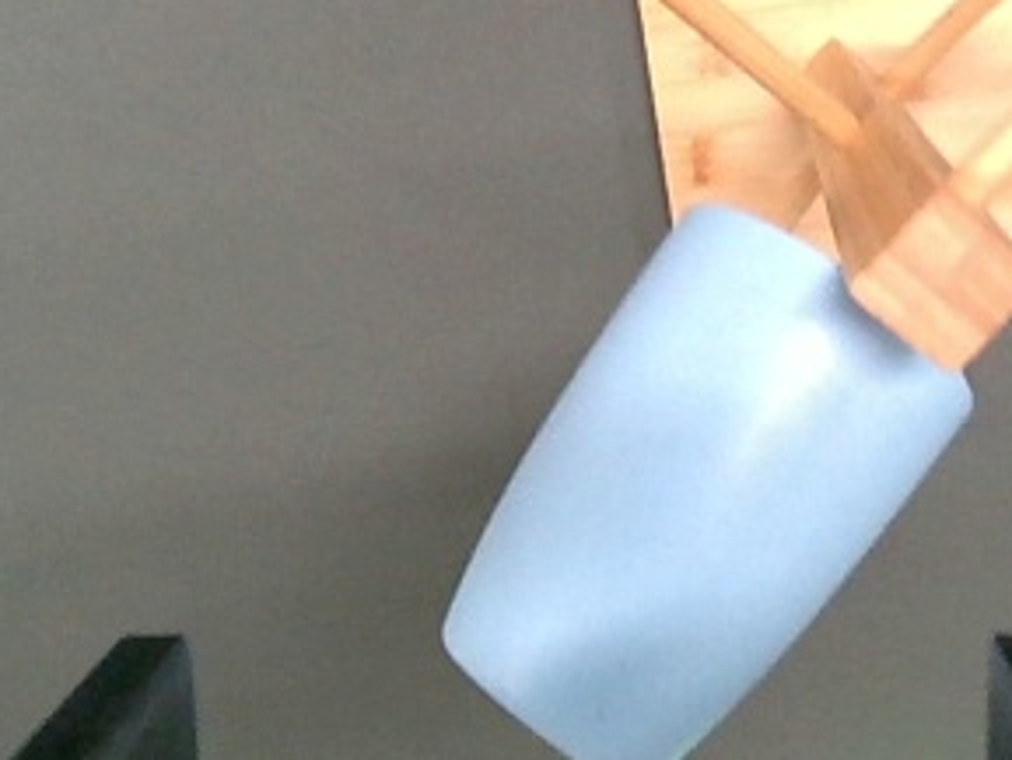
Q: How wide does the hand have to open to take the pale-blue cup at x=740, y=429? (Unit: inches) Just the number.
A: 2.7
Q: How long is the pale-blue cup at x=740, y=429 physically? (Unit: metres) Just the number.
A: 0.106
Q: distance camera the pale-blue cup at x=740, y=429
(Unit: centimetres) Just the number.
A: 25.6
